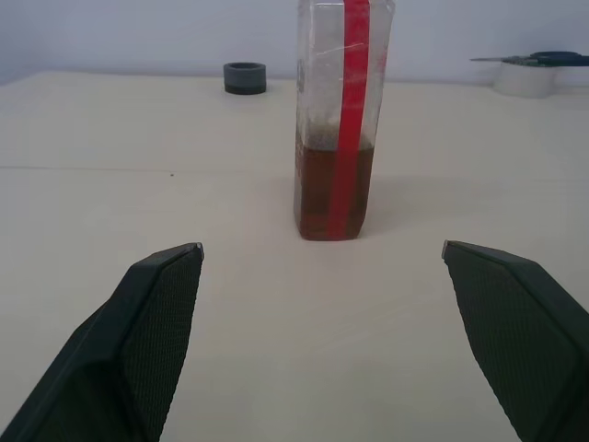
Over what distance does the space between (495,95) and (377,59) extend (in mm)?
491

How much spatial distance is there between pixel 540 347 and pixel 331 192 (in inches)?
5.98

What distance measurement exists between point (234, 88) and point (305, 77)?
1.190 feet

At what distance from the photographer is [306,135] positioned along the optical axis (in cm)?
19.6

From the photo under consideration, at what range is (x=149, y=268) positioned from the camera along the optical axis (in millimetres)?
75

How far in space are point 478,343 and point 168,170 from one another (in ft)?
0.91

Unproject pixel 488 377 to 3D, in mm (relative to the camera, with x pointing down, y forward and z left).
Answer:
(34, 79, -43)

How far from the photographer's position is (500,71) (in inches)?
22.65

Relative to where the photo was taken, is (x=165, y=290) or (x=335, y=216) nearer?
(x=165, y=290)

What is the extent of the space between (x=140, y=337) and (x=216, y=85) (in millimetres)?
555

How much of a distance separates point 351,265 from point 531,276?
140 millimetres

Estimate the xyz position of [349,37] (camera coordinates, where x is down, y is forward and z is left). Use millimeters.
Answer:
(-87, 169, -25)

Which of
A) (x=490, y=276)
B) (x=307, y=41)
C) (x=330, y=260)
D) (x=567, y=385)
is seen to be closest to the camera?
(x=567, y=385)

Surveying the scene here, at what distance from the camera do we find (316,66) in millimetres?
176

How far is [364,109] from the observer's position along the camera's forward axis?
18.6 cm

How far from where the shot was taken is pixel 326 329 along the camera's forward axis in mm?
168

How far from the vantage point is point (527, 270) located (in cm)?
7.4

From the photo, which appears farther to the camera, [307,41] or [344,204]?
[344,204]

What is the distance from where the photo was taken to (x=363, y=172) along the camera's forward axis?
206 mm

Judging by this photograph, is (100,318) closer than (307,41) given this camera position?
Yes

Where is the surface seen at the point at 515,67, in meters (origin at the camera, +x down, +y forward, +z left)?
(-0.237, 0.549, -0.338)

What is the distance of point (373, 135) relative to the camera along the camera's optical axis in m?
0.20

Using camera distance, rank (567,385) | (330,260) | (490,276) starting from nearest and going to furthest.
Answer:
(567,385) → (490,276) → (330,260)
